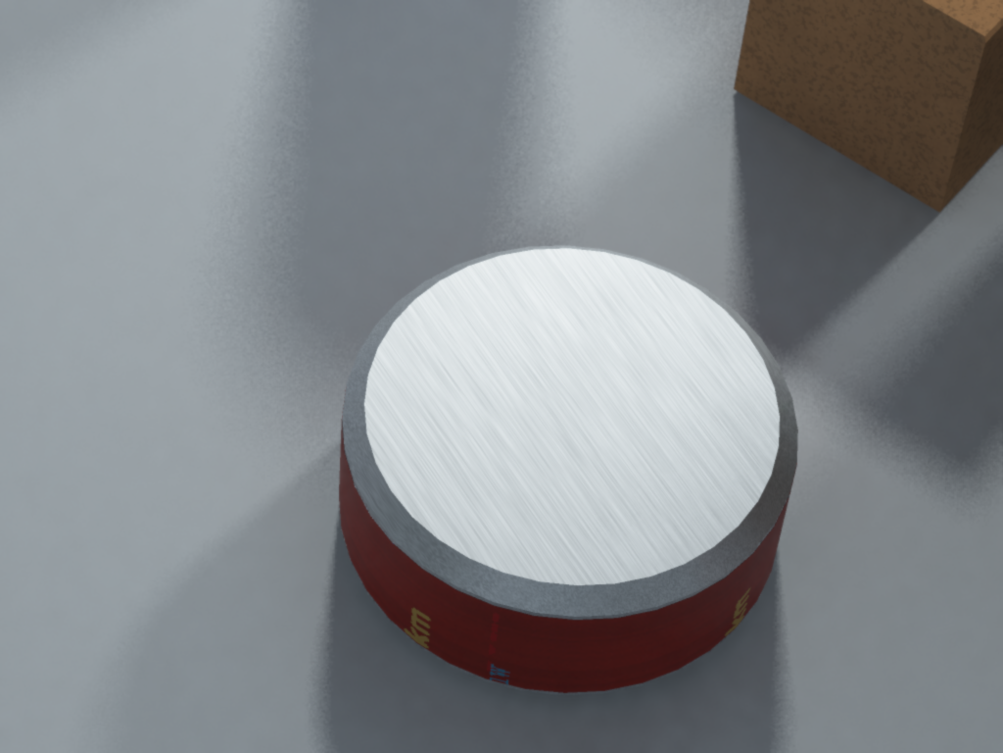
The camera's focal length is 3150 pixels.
Q: Distance, the can at x=564, y=469 to the spot at x=600, y=500?
A: Best guess: 9 mm.
Q: How far off is the can at x=564, y=469 from whoever took this picture?
A: Maybe 574 mm.
Q: What's the as-the-crow-flies distance from the spot at x=380, y=438 to the spot at x=857, y=88?
A: I'd say 142 mm.
Q: What is the depth value of the spot at x=78, y=211?
A: Looks like 648 mm.
Q: Please determine whether the spot at x=371, y=528 is closer to the camera than the spot at x=312, y=47. (Y/N)
A: Y.
